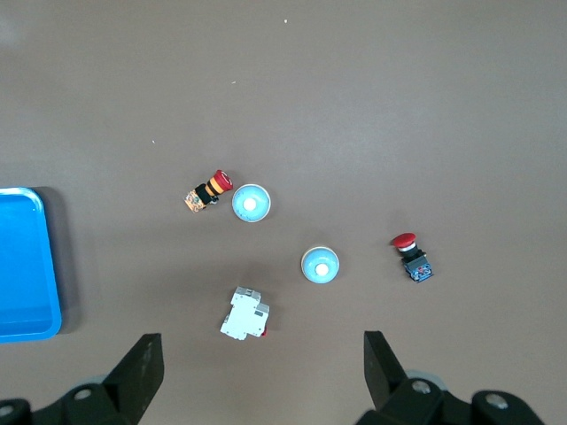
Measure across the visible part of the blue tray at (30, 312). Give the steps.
Actual size ≈ 25.8 cm
Edge pixels: (30, 189), (30, 340)
Size in the image = 340 − 189 = 151 px
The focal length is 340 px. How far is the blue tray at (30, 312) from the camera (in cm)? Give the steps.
Depth = focal length × actual size / size in the image = 340 × 25.8 / 151 = 58.1 cm
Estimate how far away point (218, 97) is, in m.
0.562
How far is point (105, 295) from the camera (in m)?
0.604
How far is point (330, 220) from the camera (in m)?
0.583
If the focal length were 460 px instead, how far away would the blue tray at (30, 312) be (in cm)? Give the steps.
Depth = focal length × actual size / size in the image = 460 × 25.8 / 151 = 78.6 cm
